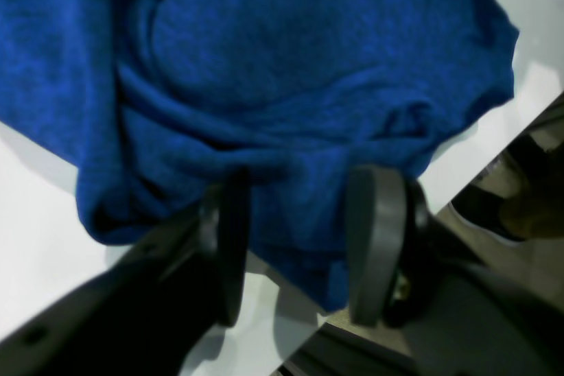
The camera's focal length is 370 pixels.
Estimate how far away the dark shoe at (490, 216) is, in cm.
114.0
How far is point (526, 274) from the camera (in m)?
1.28
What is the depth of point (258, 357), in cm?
16.7
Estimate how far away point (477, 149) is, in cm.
21.6
